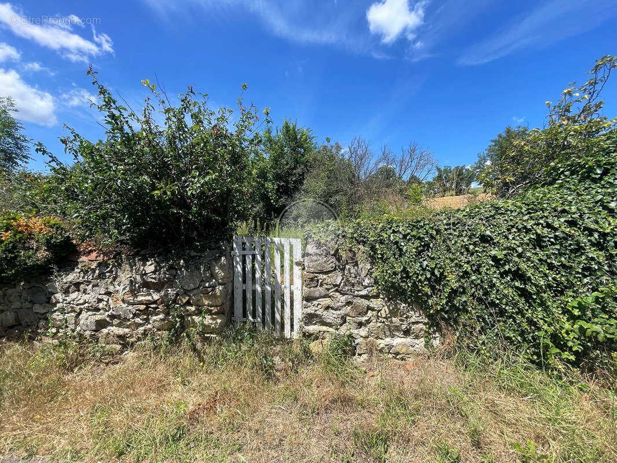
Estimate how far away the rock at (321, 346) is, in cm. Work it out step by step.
Opposite edges: (310, 350), (331, 340)
True size ~ 31.2 cm
Size in pixels = sqrt((331 - 310)**2 + (350 - 340)**2) = 23 px
Focal length ~ 220 px
Depth = focal length * true size / size in pixels = 220 * 31.2 / 23 = 298.4 cm
